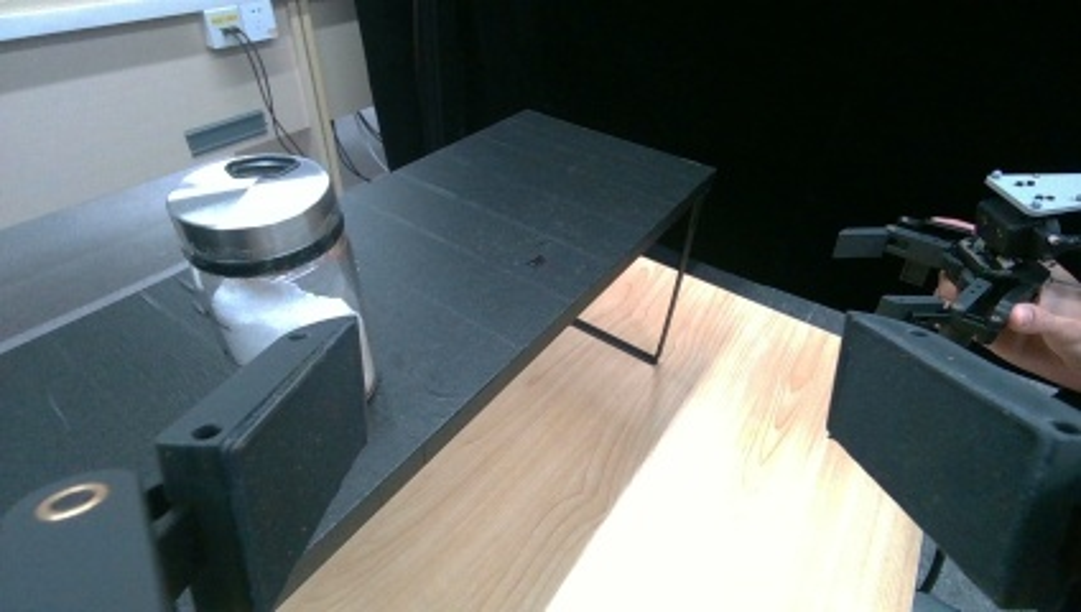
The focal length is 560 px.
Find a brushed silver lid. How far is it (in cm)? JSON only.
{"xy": [253, 207], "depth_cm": 20.8}
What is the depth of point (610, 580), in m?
0.453
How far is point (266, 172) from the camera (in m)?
0.224
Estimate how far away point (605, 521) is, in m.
0.493
